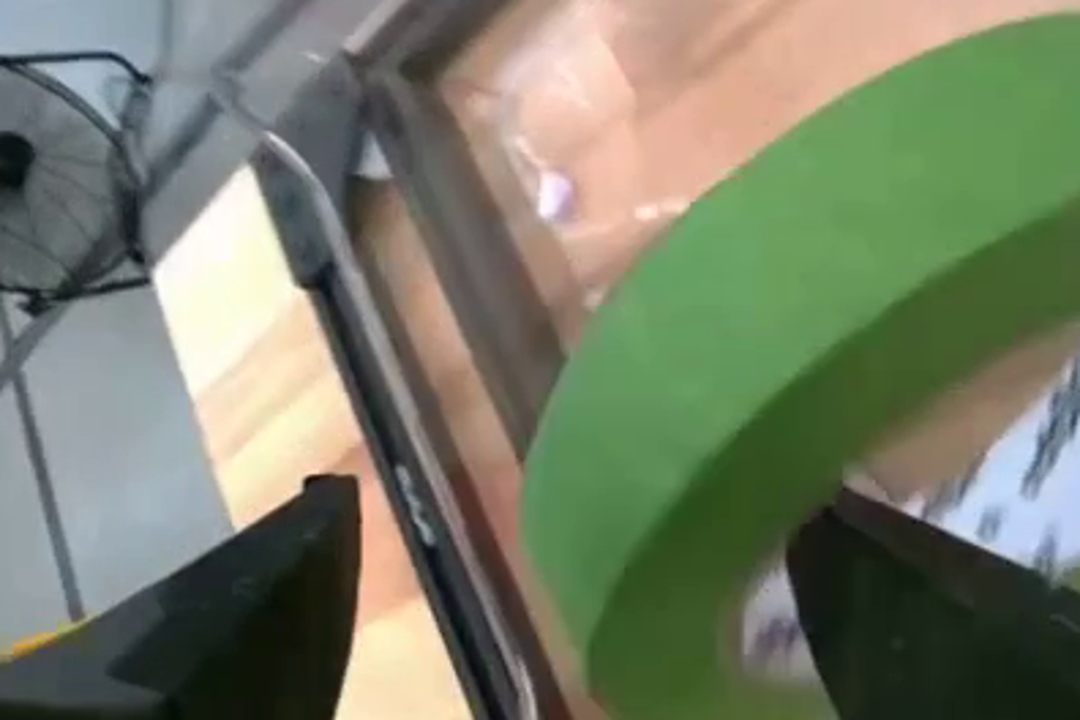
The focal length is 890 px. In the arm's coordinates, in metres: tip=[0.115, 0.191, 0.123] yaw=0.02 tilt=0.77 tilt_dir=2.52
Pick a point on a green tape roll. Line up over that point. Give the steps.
Green tape roll: at (1073, 167)
Where the gripper would land: (582, 522)
Error right in the image ≈ 0.055 m
Error up in the image ≈ 0.032 m
Image right, in the arm's axes = (cos(yaw), sin(yaw)) = (cos(0.02), sin(0.02)) = (1.000, 0.020)
Image up, in the arm's axes = (-sin(yaw), cos(yaw)) = (-0.020, 1.000)
Move = error right × image right + error up × image up = 0.055 × (1.000, 0.020) + 0.032 × (-0.020, 1.000) = (0.054, 0.033) m
New position = tip + move = (0.115, 0.191) + (0.054, 0.033) = (0.169, 0.224) m
Distance to move = √(0.054² + 0.033²) = 0.063 m
Already lined up (within 0.02 m)? 0.063 ≥ 0.02, so no
